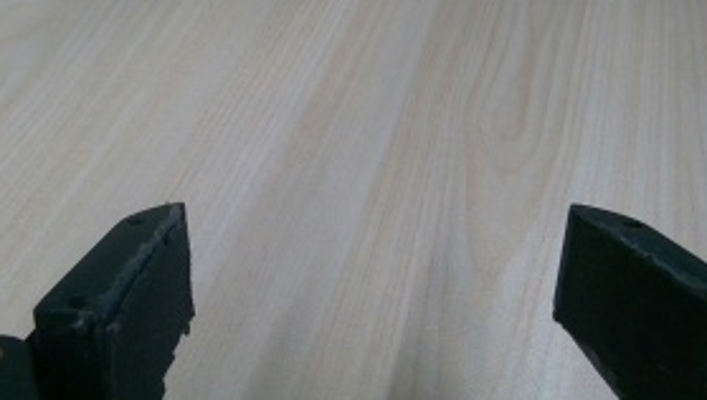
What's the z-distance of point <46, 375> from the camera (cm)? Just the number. 6.3
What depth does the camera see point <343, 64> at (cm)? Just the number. 19.3
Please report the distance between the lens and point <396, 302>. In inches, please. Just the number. 5.6
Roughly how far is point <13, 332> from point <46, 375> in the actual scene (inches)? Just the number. 3.1
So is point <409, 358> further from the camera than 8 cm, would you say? yes
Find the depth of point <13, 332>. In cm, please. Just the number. 12.7
